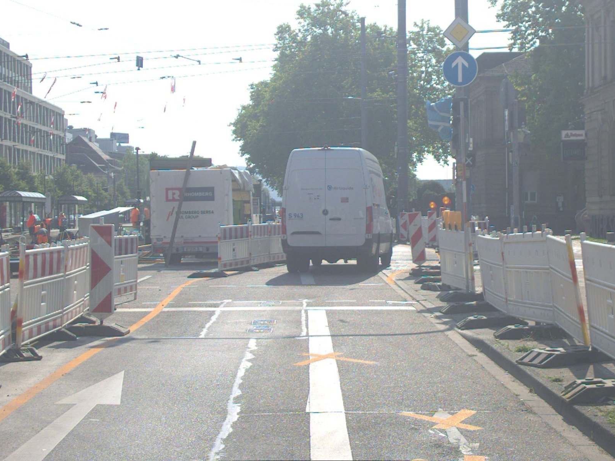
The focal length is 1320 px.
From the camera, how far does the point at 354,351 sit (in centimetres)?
1320

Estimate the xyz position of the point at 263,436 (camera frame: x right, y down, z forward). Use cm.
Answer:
(-29, 132, 854)

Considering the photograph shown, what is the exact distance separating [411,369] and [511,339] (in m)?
1.86

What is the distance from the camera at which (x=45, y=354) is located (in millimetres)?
12626

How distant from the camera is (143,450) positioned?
8.04 metres

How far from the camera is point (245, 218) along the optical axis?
3325cm

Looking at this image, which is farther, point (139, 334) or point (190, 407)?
point (139, 334)

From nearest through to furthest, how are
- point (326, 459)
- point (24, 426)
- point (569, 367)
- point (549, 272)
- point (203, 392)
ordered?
point (326, 459)
point (24, 426)
point (203, 392)
point (569, 367)
point (549, 272)

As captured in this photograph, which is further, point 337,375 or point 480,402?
point 337,375

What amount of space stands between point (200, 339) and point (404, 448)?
21.7 ft

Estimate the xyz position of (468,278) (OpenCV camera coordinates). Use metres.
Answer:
(2.59, 0.77, 21.21)

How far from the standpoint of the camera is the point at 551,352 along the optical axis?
36.9 ft

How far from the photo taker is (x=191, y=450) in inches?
319

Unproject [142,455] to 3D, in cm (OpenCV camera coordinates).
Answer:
(-99, 134, 791)

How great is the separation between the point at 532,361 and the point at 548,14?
7106 cm

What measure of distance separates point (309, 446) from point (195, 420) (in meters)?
1.31

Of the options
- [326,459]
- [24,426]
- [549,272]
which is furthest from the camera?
[549,272]

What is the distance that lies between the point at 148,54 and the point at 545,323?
72.3 feet

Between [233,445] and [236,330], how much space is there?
23.8ft

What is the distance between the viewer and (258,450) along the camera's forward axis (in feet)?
26.5

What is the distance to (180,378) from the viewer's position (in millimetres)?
11004

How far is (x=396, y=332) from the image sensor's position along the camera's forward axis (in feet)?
49.2

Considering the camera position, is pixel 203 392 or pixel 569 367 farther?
pixel 569 367
